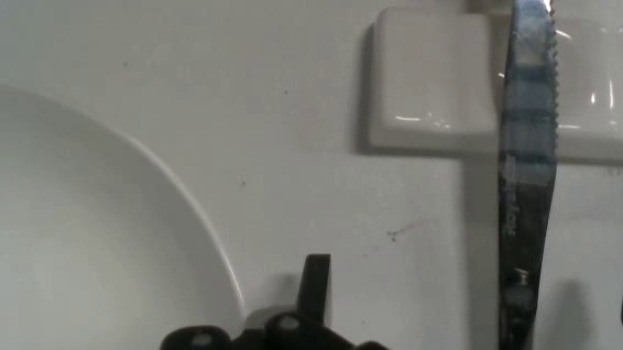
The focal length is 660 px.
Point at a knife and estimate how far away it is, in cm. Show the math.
Pixel: (527, 221)
Edges: (499, 150), (555, 151)
Apparent size = sqrt((555 - 499)^2 + (151 - 150)^2) = 56 px
True size ≈ 1.7 cm
Distance = focal length * true size / apparent size = 660 * 1.7 / 56 = 20.0 cm
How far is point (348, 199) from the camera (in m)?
0.210
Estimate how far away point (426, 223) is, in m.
0.210
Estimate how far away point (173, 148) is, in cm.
21.0
